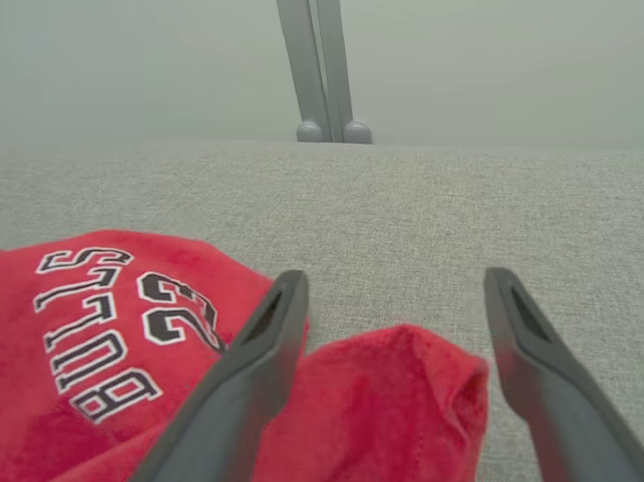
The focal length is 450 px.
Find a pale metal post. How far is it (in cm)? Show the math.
Position in the image: (331, 34)
Opposite edges: (284, 36), (341, 26)
Size in pixels = sqrt((341 - 284)^2 + (36 - 26)^2) = 58 px
Physical size: about 7.7 cm
Depth = focal length * physical size / size in pixels = 450 * 7.7 / 58 = 59.7 cm
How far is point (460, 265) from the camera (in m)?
0.223
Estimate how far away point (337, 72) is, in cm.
59.9
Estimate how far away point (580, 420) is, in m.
0.067
